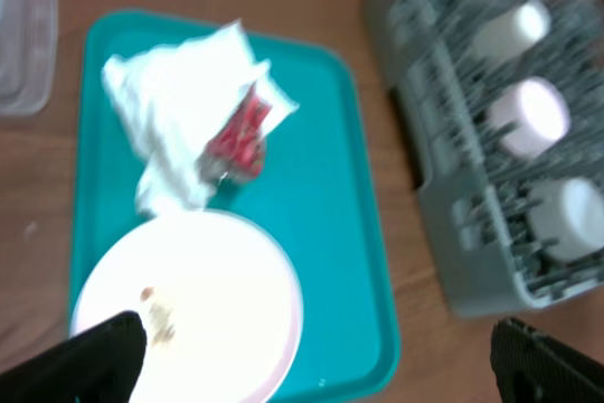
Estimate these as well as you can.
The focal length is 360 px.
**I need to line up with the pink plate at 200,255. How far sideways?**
111 millimeters to the left

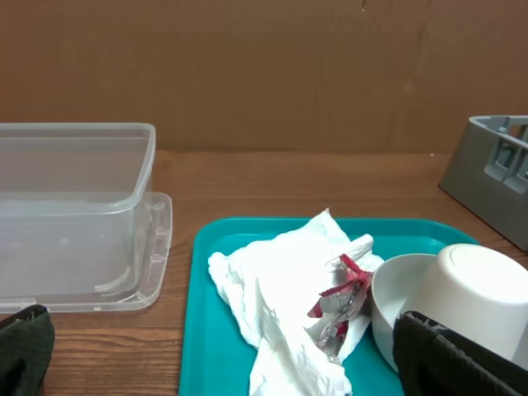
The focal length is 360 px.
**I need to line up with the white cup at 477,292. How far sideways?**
153 millimeters to the right

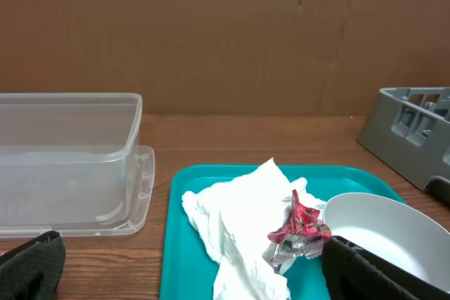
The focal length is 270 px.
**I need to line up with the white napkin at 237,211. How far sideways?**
49 millimeters to the right

